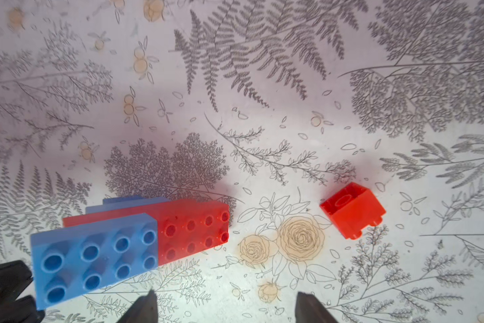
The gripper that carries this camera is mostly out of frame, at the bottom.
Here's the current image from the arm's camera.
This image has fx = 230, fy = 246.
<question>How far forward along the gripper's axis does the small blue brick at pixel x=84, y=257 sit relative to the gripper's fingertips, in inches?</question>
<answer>Around 1.0 in forward.</answer>
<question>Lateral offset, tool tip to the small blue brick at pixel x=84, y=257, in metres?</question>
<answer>I'd say 0.077 m to the left.</answer>
